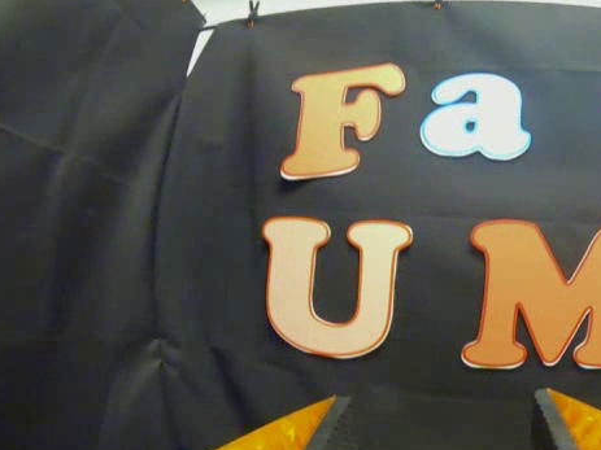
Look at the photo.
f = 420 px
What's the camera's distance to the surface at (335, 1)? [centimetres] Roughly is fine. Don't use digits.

one hundred three centimetres

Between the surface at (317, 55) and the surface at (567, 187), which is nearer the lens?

the surface at (567, 187)

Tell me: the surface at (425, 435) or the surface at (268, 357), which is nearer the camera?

the surface at (425, 435)

